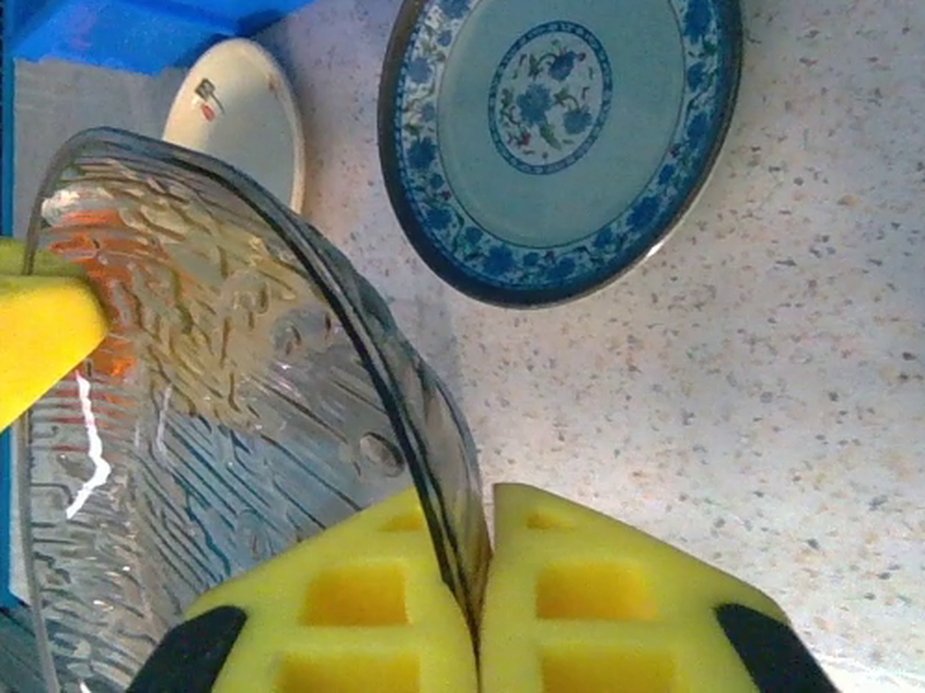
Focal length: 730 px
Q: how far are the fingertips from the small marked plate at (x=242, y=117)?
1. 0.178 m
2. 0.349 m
2
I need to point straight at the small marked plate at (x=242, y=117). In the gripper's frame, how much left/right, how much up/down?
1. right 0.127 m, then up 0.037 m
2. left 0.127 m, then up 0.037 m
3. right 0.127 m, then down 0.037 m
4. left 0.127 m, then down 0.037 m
4
